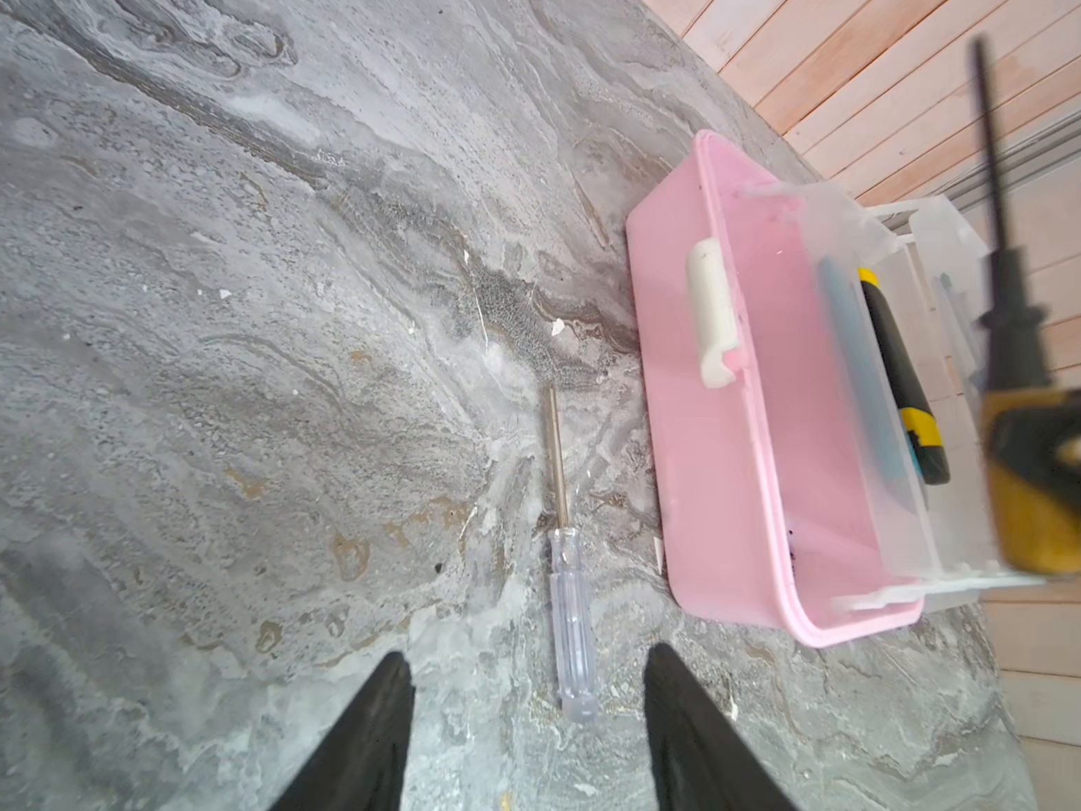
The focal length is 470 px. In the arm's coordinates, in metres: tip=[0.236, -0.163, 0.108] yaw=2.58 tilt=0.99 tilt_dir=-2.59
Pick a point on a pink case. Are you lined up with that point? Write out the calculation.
Pink case: pixel (756, 456)
Where the gripper would land if lowered straight down: (373, 649)
Error right in the picture ≈ 0.148 m
Error up in the picture ≈ 0.072 m
Picture right, in the arm's axes = (cos(yaw), sin(yaw)) = (cos(2.58), sin(2.58)) = (-0.846, 0.533)
Picture up, in the arm's axes = (-sin(yaw), cos(yaw)) = (-0.533, -0.846)
Move = error right × picture right + error up × picture up = 0.148 × (-0.846, 0.533) + 0.072 × (-0.533, -0.846) = (-0.164, 0.018) m
Target = tip + move = (0.236, -0.163) + (-0.164, 0.018) = (0.072, -0.145) m
Length of the move = √((-0.164)² + 0.018²) = 0.165 m
Lined up (within 0.02 m)? 0.165 ≥ 0.02, so no
